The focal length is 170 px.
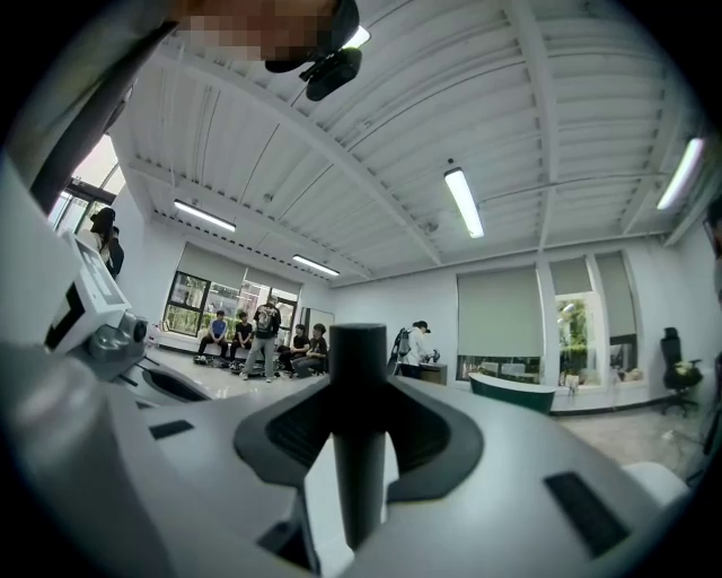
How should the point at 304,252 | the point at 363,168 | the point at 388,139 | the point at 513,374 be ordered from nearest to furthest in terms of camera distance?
the point at 388,139 < the point at 363,168 < the point at 513,374 < the point at 304,252

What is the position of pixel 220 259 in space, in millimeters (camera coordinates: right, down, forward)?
(-3741, -822, 3639)

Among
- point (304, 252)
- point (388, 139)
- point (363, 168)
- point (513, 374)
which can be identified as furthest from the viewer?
point (304, 252)

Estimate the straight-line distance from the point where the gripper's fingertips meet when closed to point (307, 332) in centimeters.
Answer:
501.3

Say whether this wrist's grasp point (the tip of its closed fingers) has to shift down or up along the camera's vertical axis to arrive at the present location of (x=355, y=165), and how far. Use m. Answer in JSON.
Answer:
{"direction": "up", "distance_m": 1.407}

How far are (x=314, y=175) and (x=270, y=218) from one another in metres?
1.382

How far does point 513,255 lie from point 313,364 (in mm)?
4431

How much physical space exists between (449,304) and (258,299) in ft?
15.671

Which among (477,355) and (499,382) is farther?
(477,355)

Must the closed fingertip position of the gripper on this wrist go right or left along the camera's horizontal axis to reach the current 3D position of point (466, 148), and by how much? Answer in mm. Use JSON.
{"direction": "right", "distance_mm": 1045}

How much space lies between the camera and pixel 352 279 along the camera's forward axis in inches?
199.16

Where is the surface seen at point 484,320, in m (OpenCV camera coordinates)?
(2.267, 0.555, 2.791)

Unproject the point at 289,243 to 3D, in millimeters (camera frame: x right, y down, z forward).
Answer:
(-1679, -1065, 3585)

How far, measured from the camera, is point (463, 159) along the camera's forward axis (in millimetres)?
1401

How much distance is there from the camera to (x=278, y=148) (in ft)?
4.831

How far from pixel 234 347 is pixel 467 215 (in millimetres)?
4954

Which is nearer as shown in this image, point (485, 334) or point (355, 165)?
point (355, 165)

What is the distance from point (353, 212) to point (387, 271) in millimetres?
2070

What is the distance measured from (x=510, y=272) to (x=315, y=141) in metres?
3.679

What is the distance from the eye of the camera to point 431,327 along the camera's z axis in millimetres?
3395

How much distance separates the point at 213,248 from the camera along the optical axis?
11.244ft

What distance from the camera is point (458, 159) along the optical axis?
1.414 meters

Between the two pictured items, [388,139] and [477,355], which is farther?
[477,355]

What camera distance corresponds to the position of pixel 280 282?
185.82 inches

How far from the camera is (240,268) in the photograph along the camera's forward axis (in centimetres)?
400.4

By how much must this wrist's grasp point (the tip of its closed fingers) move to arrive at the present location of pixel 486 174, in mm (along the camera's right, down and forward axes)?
(1420, -1390, 1373)

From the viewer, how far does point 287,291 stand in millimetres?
4841
